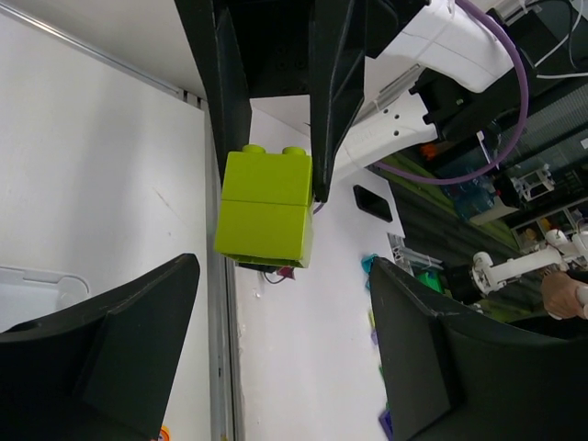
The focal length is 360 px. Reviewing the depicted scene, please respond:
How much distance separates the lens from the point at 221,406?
457mm

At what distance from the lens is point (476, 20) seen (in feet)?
1.097

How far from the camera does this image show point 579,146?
4.319 metres

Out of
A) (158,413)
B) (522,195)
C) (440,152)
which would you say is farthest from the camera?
(522,195)

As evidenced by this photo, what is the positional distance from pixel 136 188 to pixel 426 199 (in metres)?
3.935

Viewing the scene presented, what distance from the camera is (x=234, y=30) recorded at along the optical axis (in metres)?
0.158

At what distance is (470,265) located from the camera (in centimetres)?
108.4

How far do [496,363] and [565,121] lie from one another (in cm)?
551.8

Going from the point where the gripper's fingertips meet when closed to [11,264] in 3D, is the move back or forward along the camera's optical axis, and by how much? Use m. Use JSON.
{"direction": "forward", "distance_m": 0.221}

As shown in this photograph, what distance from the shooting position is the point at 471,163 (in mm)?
4519

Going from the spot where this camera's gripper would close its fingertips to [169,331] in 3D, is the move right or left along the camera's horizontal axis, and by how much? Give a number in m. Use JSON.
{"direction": "left", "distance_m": 0.035}

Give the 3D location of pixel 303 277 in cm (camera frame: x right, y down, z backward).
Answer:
(1.8, 10.0, -66.7)

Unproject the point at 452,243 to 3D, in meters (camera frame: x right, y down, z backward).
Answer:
(1.739, 0.210, -3.947)

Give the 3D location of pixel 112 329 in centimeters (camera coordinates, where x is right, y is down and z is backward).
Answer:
(-4.2, 2.4, -8.2)

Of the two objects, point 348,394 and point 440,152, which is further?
point 440,152

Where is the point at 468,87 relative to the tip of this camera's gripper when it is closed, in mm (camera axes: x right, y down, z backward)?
(199, -167, -246)

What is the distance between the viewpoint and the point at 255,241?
4.96 inches

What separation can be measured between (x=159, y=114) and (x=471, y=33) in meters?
0.481

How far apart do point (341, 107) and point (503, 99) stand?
12.66 inches

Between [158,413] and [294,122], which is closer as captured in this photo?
[158,413]

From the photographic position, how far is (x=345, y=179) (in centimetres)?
96.3

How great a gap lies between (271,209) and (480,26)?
333mm

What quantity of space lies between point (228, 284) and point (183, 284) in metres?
0.426

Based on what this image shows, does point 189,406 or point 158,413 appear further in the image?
point 189,406

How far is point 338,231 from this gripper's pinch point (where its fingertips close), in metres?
0.683

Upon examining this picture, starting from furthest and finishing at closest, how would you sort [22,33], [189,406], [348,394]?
[348,394]
[22,33]
[189,406]

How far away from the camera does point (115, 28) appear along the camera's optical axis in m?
0.588
